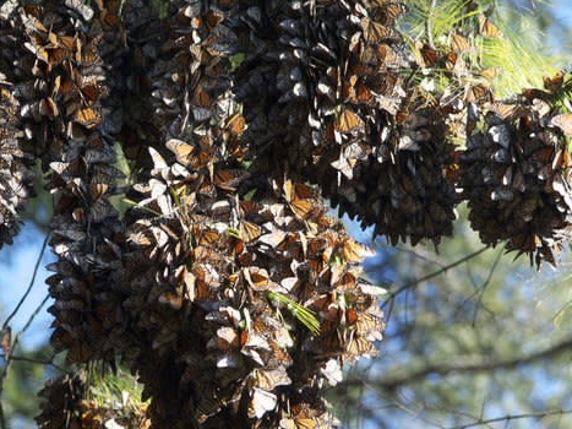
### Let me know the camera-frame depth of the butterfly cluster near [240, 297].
89.2 in

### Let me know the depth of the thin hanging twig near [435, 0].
109.9 in

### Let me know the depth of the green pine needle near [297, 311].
91.8 in

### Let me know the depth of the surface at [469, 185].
97.9 in

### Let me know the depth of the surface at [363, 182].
98.9 in

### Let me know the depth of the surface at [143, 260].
90.6 in

